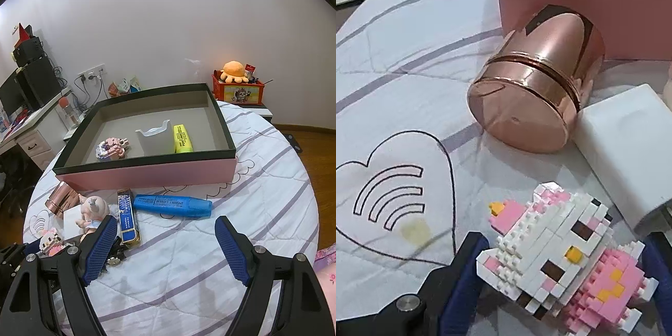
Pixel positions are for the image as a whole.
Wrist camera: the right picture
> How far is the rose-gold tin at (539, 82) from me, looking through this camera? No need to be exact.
Looks like 11 centimeters.
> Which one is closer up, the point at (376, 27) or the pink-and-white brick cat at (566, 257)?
That would be the pink-and-white brick cat at (566, 257).
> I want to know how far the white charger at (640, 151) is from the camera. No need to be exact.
The camera is 11 centimeters from the white charger at (640, 151).
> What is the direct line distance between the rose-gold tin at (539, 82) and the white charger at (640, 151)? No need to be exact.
Somewhere around 5 centimeters.
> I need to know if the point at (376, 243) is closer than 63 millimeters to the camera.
no
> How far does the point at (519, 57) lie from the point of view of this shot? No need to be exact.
12 centimeters.
